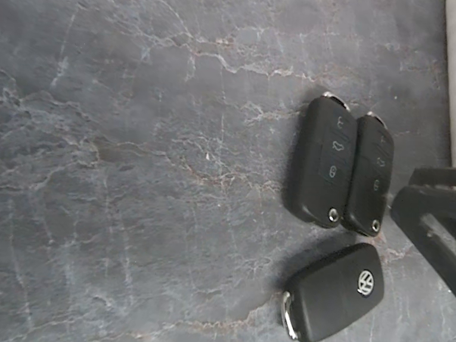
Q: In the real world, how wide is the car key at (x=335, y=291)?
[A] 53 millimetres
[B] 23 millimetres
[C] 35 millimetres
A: [C] 35 millimetres
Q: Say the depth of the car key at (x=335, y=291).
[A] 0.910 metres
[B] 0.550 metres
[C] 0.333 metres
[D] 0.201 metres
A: [D] 0.201 metres
